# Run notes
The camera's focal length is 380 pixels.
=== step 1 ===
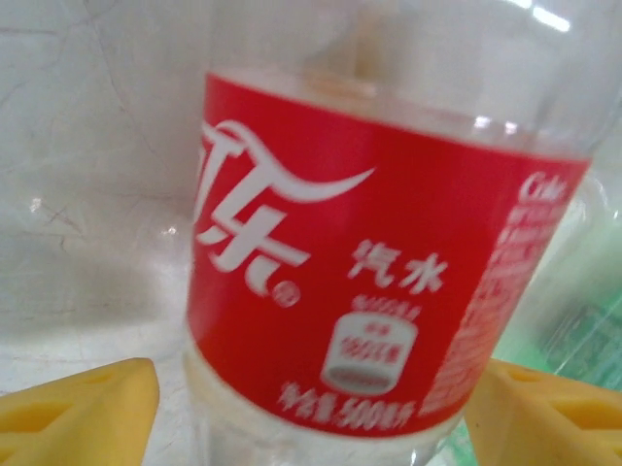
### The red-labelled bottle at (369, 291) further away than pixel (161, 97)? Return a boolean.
false

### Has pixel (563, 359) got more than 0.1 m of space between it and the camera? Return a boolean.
true

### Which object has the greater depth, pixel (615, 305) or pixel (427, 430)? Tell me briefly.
Probably pixel (615, 305).

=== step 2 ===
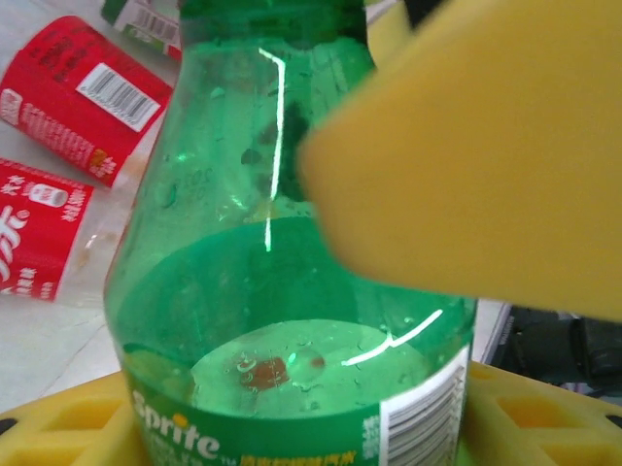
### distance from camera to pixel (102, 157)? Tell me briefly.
The depth is 0.196 m.

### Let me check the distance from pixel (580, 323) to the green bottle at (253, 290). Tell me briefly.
Close to 0.431 m.

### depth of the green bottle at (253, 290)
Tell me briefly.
The green bottle at (253, 290) sits about 0.050 m away.

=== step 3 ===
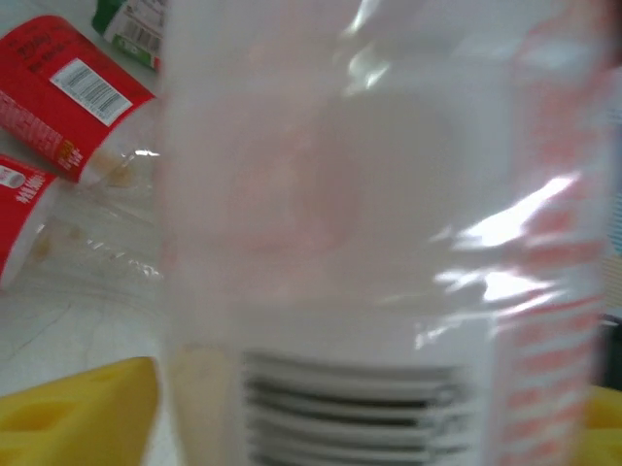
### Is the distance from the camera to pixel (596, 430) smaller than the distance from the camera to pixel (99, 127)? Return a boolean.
true

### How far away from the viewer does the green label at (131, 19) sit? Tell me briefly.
0.253 m from the camera.

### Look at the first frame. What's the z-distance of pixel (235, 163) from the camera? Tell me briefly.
Approximately 0.054 m.

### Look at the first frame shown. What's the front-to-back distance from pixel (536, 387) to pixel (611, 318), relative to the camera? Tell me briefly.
Around 0.107 m deeper.

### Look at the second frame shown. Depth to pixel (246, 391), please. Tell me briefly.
Roughly 0.048 m from the viewpoint.

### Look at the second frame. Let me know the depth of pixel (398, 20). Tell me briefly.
I'd estimate 0.102 m.

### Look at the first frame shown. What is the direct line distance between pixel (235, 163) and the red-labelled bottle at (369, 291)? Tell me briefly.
Around 0.026 m.

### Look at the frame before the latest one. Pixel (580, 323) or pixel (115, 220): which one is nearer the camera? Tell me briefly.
Pixel (115, 220), by the look of it.

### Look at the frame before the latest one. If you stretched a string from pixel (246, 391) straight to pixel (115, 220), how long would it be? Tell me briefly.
Around 0.223 m.

